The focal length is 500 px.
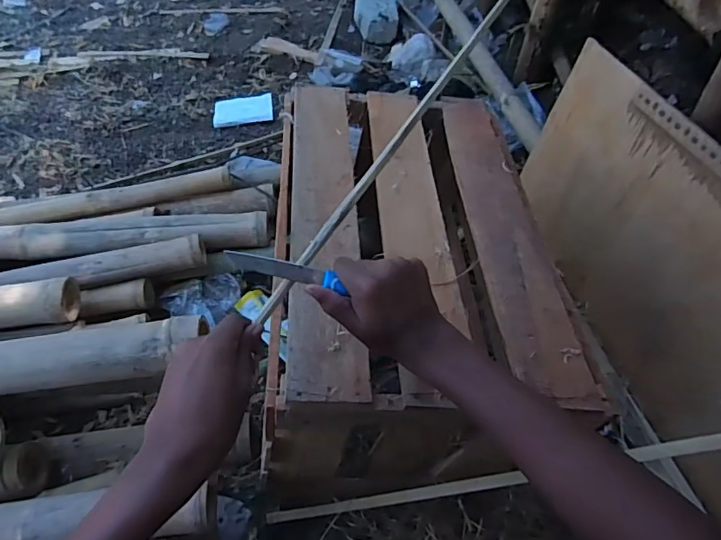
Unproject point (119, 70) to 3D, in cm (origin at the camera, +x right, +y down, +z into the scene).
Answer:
(-82.0, -68.1, 162.5)

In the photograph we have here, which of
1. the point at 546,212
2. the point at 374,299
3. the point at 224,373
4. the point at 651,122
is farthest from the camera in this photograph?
the point at 546,212

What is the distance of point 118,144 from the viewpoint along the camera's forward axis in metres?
1.387

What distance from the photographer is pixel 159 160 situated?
134.2cm

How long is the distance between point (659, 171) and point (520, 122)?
0.438 metres

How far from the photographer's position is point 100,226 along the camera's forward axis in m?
1.028

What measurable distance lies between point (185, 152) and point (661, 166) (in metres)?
1.121

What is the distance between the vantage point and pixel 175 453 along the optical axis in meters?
0.326

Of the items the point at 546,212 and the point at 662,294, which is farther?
the point at 546,212

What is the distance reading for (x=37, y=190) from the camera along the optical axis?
1.285 m

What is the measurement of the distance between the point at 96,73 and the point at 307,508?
1.579 meters

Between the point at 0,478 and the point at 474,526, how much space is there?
678mm

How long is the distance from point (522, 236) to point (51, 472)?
0.788m

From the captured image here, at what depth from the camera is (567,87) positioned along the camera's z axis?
3.231 feet

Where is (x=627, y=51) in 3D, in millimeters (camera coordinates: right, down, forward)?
(715, -590, 1408)

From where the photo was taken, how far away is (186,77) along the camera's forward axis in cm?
159.5

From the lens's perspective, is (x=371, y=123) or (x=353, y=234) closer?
(x=353, y=234)

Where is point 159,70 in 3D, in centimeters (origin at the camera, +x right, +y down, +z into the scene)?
(-68.3, -67.7, 162.9)

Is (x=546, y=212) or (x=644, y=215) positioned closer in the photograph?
(x=644, y=215)

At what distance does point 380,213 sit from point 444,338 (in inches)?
11.12

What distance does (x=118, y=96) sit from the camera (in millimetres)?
1549

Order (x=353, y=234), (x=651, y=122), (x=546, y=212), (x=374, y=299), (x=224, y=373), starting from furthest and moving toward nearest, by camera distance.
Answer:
(x=546, y=212) → (x=651, y=122) → (x=353, y=234) → (x=374, y=299) → (x=224, y=373)

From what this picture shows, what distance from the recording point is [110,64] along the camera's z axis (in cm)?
164.9
